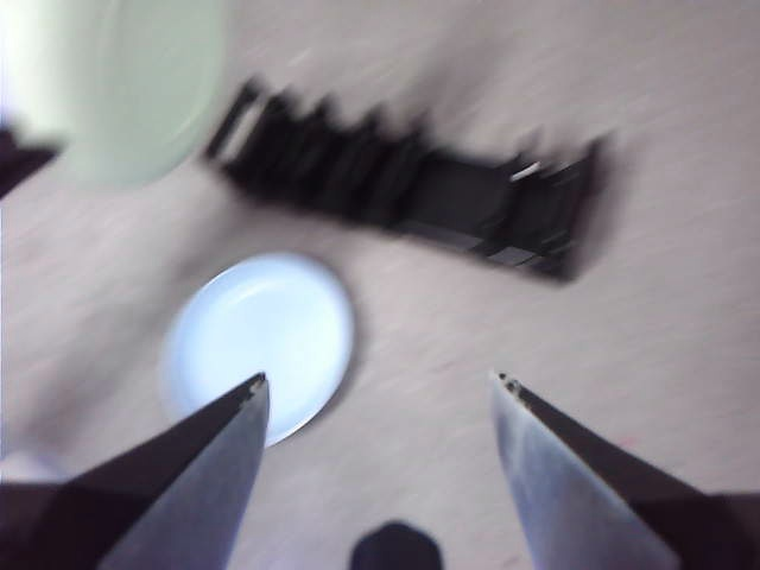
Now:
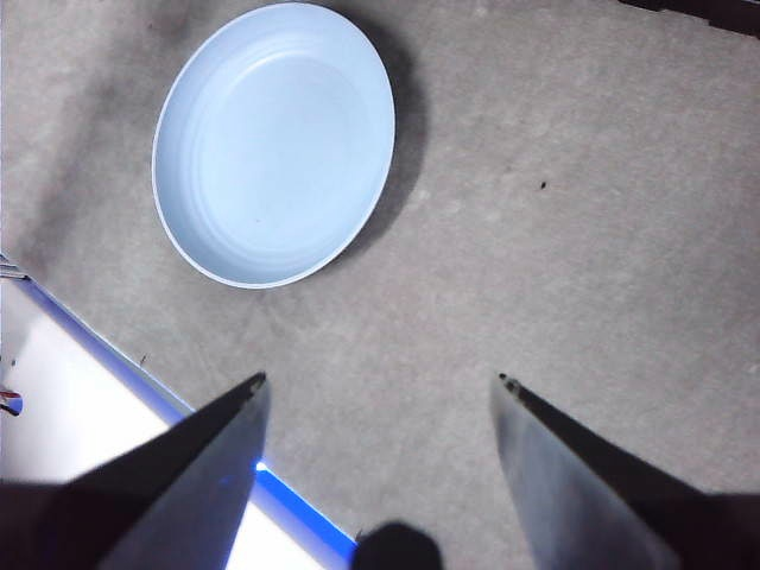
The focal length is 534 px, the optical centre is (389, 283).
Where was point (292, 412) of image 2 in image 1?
[274, 548]
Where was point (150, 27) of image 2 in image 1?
[164, 268]
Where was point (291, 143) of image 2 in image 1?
[273, 342]
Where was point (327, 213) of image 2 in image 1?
[300, 389]
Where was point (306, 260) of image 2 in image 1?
[286, 424]
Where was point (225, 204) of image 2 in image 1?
[221, 388]
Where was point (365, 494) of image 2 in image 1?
out of view
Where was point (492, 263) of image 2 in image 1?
[416, 416]
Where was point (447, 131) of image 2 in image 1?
[380, 331]
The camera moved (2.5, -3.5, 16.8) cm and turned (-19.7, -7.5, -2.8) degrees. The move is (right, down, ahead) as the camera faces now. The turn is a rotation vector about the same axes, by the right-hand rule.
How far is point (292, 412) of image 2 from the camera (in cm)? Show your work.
Match in image 1: (274, 548)
Lens distortion: small
Corrected for the turn = (274, 548) rotated by (19.7, 7.5, 2.8) degrees = (346, 339)
Shift in y = 339 - 412 = -73 px
Pixels from centre = 339 - 283 = 56 px
Depth = (focal length * move down - pixels from centre * move ahead) / shift = (534 * (-3.5) - 56 * 16.8) / (-73) = (-1869 - 940.8) / (-73) = -2809.8 / (-73) = 38.5 cm
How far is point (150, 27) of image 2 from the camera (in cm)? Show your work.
Match in image 1: (164, 268)
Lens distortion: small
Corrected for the turn = (164, 268) rotated by (19.7, 7.5, 2.8) degrees = (235, 70)
Shift in x = 235 - 150 = 85 px
Pixels from centre = 235 - 389 = -154 px
Depth = (focal length * move right - pixels from centre * move ahead) / shift = (534 * 2.5 - (-154) * 16.8) / 85 = (1335 - (-2587.2)) / 85 = 3922.2 / 85 = 46.1 cm
